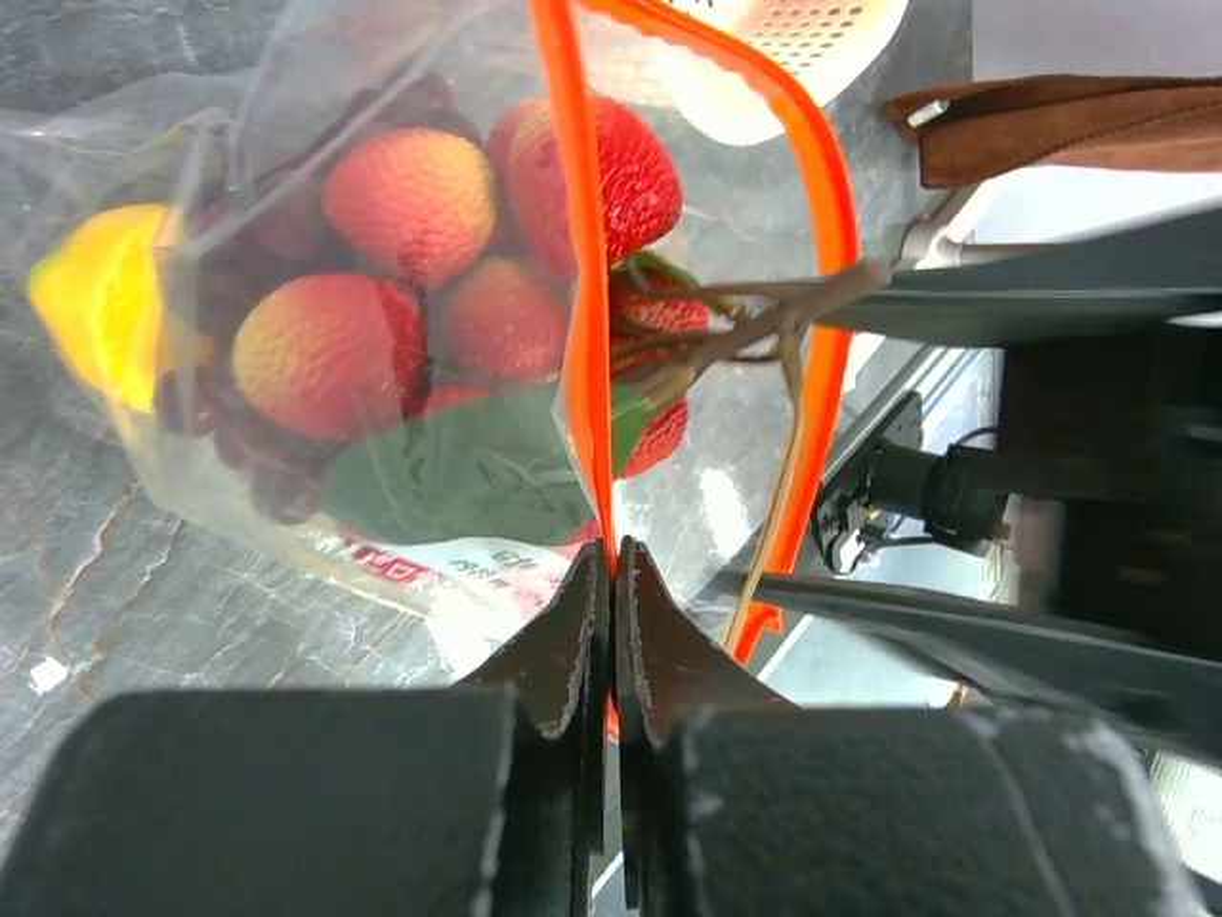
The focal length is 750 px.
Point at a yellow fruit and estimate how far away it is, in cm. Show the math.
Pixel: (96, 295)
Endpoints: (87, 220), (147, 412)
Size in the image = sqrt((147 - 87)^2 + (412 - 220)^2) = 201 px
Physical size: about 6.6 cm
Distance from the camera = focal length * physical size / size in the image = 750 * 6.6 / 201 = 24.6 cm
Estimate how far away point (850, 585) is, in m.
0.162
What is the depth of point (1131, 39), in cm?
61.4
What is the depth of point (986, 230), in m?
0.808
